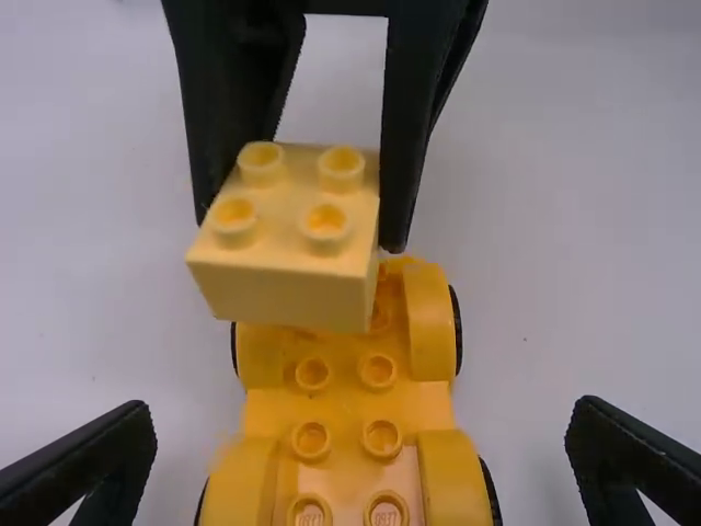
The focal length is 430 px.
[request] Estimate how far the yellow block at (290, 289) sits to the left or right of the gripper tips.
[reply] Left 0.5 inches.
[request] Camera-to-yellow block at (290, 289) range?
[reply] Around 3.1 inches.
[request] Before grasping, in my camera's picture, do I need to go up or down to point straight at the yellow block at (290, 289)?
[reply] Up.
